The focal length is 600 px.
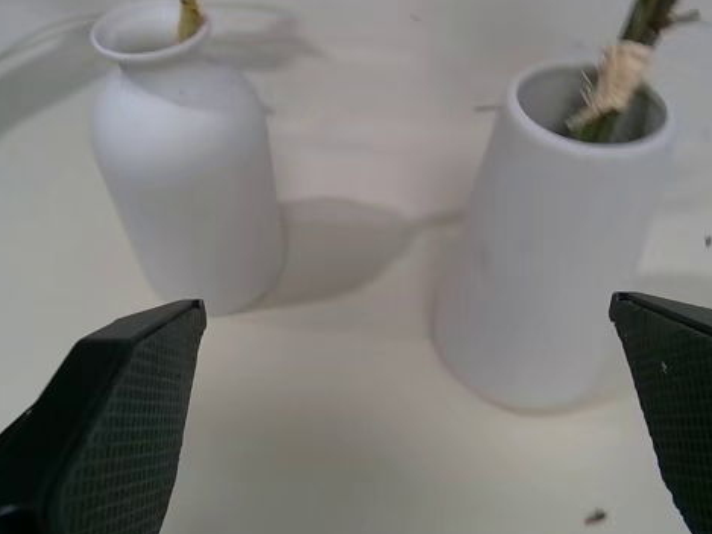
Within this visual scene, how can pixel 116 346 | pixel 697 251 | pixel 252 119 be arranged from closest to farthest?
1. pixel 116 346
2. pixel 252 119
3. pixel 697 251

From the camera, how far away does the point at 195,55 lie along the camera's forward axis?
0.759 ft

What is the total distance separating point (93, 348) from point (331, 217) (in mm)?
278

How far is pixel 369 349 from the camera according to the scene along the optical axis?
291mm

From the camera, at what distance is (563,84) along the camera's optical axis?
21.6cm

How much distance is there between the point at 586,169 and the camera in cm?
18.7

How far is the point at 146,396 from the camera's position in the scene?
76mm

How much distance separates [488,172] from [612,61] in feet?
0.181

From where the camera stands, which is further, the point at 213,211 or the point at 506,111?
the point at 213,211

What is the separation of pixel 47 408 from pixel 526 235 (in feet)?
0.573

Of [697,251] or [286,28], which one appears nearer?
[697,251]

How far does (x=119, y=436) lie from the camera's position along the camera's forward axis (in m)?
0.068

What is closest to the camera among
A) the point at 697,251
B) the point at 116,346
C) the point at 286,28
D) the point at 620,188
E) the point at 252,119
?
the point at 116,346

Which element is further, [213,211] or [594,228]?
[213,211]

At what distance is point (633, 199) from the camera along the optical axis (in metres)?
0.194

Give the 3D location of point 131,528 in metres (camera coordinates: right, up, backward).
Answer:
(-0.027, -0.031, -0.071)

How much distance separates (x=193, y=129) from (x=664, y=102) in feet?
0.563

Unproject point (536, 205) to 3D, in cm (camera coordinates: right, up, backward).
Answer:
(6.1, 2.1, -20.2)

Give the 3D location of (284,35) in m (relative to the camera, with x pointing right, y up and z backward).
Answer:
(-0.058, 0.188, -0.486)

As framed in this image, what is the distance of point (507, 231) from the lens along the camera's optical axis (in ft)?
0.706

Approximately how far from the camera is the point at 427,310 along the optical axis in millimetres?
306

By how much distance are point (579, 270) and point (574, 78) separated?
0.070 metres
